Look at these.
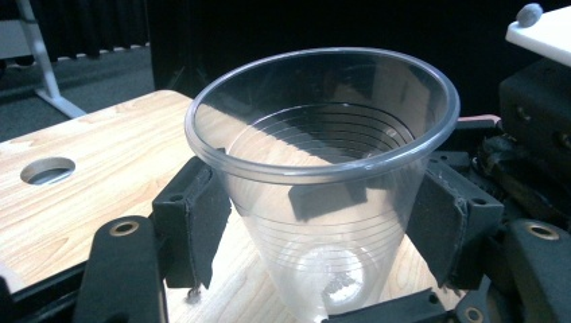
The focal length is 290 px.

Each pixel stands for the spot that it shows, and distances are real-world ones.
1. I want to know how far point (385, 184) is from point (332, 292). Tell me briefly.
roughly 2 inches
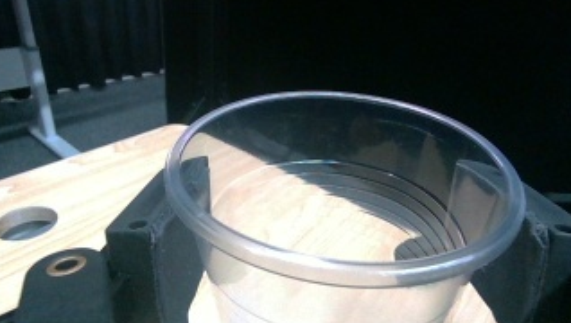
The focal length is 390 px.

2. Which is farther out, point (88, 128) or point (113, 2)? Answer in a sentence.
Point (113, 2) is farther.
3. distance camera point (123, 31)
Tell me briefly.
88 inches from the camera.
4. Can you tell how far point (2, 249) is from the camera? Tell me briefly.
About 13 inches from the camera.
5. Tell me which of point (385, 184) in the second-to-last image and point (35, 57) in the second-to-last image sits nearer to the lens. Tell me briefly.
Going with point (385, 184) in the second-to-last image.
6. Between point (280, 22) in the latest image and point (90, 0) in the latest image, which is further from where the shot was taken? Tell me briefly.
Farther: point (90, 0) in the latest image
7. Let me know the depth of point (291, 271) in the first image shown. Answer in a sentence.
Its depth is about 4 inches.
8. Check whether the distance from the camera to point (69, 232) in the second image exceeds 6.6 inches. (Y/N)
Y.
